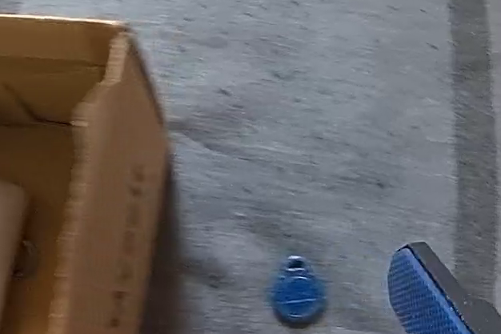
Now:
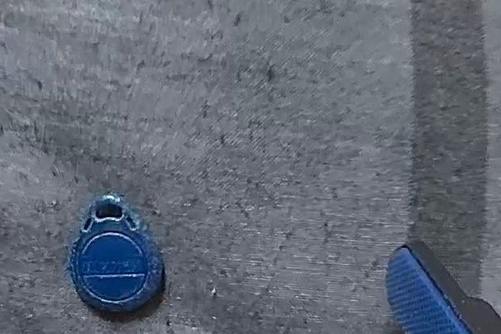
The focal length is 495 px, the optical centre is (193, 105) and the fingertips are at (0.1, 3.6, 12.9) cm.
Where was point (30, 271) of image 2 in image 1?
[248, 303]
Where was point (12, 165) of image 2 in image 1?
[233, 240]
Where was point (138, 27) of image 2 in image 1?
[307, 158]
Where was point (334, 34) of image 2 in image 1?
[414, 159]
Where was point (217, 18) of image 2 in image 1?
[351, 152]
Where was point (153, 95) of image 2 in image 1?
[317, 198]
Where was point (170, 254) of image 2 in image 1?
[329, 287]
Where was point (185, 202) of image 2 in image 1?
[338, 257]
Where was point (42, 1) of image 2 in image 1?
[244, 139]
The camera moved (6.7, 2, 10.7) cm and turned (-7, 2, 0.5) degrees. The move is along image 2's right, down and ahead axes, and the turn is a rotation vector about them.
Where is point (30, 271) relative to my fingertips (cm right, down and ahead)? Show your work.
Match in image 1: (248, 303)
Lens distortion: too large to triangulate
Estimated depth ~ 13.5 cm
Right of the camera ~ -4.8 cm
Down from the camera ~ 4.9 cm
Offset = (right, down, depth) - fingertips = (-4.8, 4.9, 13.5) - (0.1, 3.6, 12.9) = (-4.9, 1.3, 0.6) cm
Would closing now pinch that exact spot? maybe
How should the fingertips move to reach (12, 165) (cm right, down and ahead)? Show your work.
Match in image 1: (233, 240)
Lens distortion: significant, but it mostly cancels in the depth
Without the rotation = (233, 240) rotated by (7, -2, -0.5) degrees = (216, 176)
Disparity in x = 216 - 12 = 204 px
Pixels from centre = 216 - 193 = 23 px
Depth = (focal length * move right - pixels from centre * move ahead) / disparity = (495 * 6.7 - 23 * 10.7) / 204 = (3316.5 - 246.1) / 204 = 3070.4 / 204 = 15.1 cm
Right of the camera ~ -5.8 cm
Down from the camera ~ 1.9 cm
Offset = (right, down, depth) - fingertips = (-5.8, 1.9, 15.1) - (0.1, 3.6, 12.9) = (-5.9, -1.7, 2.2) cm
Would closing now pinch that exact spot? no
